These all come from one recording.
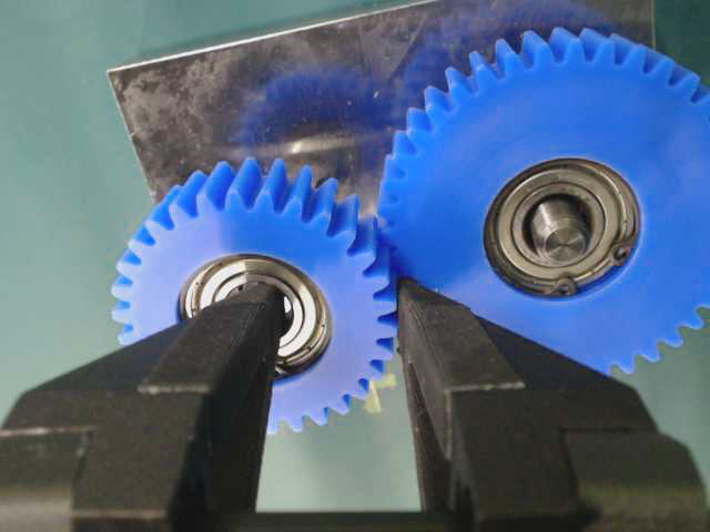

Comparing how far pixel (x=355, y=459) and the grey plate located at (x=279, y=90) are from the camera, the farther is pixel (x=355, y=459).
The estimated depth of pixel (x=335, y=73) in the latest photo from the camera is 0.18 meters.
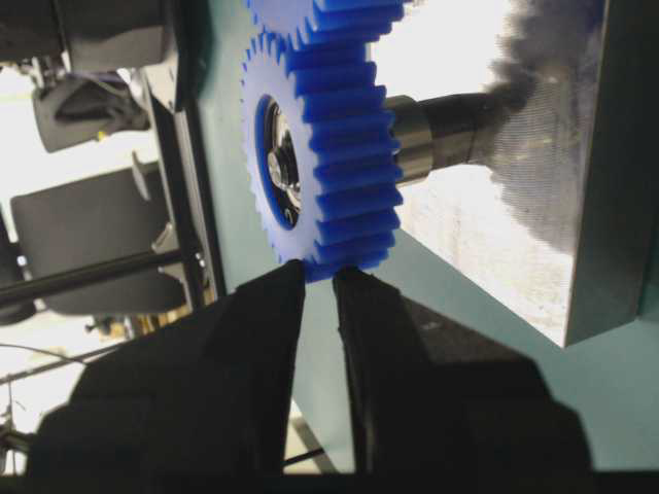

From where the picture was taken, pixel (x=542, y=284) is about 0.17 meters away.
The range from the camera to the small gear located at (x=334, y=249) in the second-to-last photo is 0.16 meters.
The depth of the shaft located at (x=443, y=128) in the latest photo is 0.17 meters.
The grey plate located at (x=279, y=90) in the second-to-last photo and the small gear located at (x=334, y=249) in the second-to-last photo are 0.05 meters apart.
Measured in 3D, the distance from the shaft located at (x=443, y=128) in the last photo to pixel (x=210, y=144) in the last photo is 0.41 meters.
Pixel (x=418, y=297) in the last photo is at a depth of 0.28 meters.
